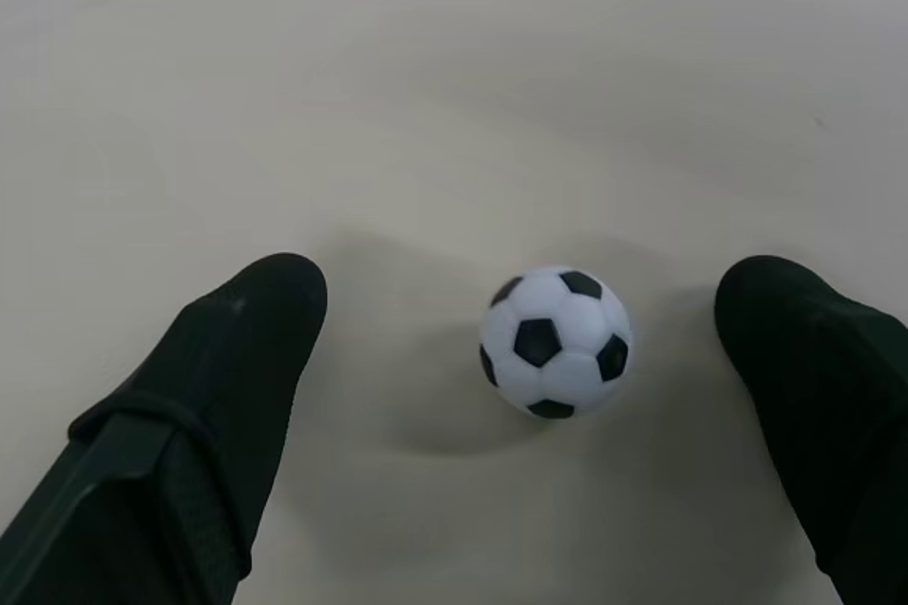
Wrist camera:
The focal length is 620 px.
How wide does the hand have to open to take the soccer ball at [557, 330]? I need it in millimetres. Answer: My estimate is 20 millimetres.
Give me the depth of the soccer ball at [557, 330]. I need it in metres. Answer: Roughly 0.082 metres.
